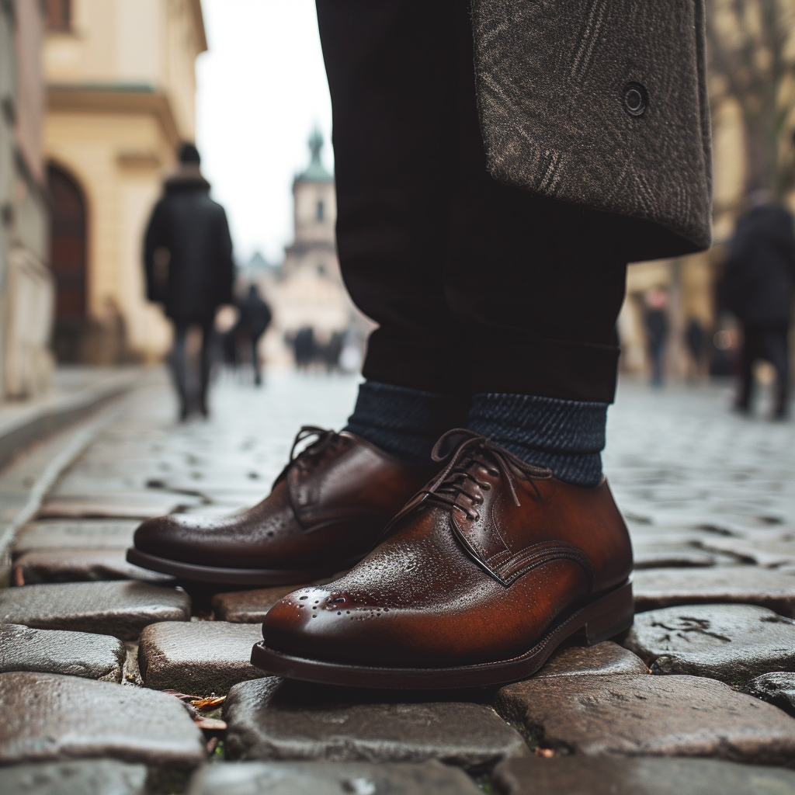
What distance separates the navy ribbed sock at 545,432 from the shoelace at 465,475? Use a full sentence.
The distance from the navy ribbed sock at 545,432 to the shoelace at 465,475 is 7.5 centimetres.
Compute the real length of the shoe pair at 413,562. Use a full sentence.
The real-world length of the shoe pair at 413,562 comes to approximately 34.5 centimetres.
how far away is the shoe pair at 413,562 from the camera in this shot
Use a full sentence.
As far as I can tell, the shoe pair at 413,562 is 94.3 centimetres from the camera.
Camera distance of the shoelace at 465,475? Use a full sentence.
Along the camera's viewing axis, the shoelace at 465,475 is 99.3 centimetres out.
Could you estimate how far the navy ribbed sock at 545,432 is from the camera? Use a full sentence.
In camera coordinates, the navy ribbed sock at 545,432 has a depth of 102.7 centimetres.
